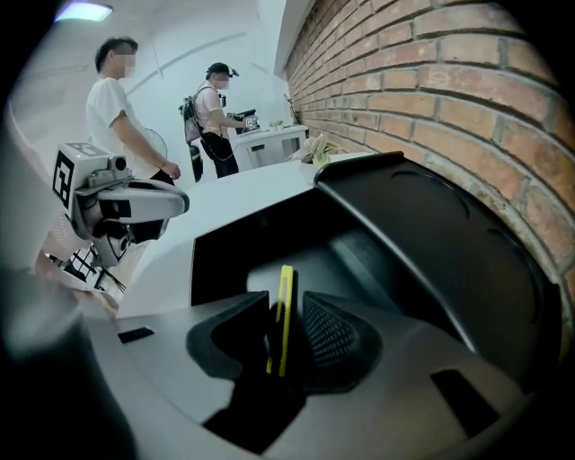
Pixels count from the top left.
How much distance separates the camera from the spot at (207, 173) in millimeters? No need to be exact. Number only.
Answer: 1840
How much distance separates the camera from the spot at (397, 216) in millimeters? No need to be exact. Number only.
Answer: 76
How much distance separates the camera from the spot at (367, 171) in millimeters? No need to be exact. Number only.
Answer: 122
